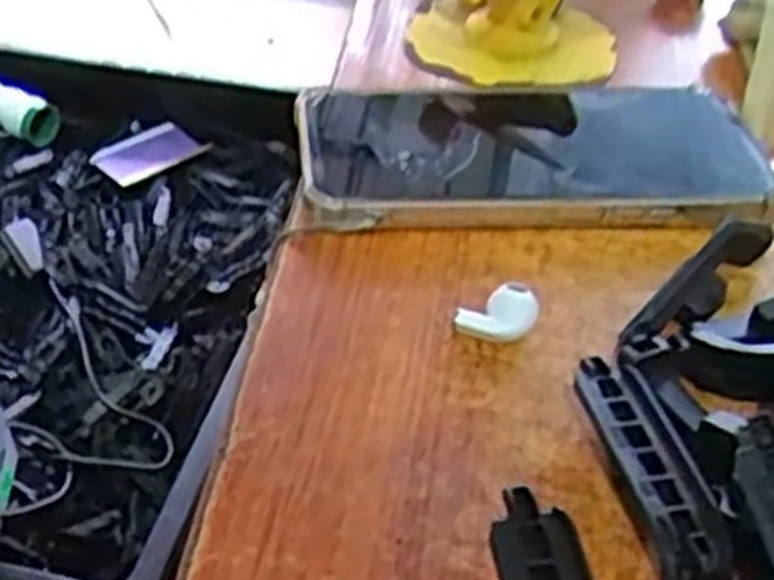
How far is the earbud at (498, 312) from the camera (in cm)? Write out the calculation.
Opposite edges: (457, 332), (532, 291)
Real span ≈ 2.6 cm
Span in pixels = √((532 - 457)² + (332 - 291)²) = 85 px
Focal length ≈ 1110 px
Depth = focal length · real span / span in pixels = 1110 · 2.6 / 85 = 34.0 cm
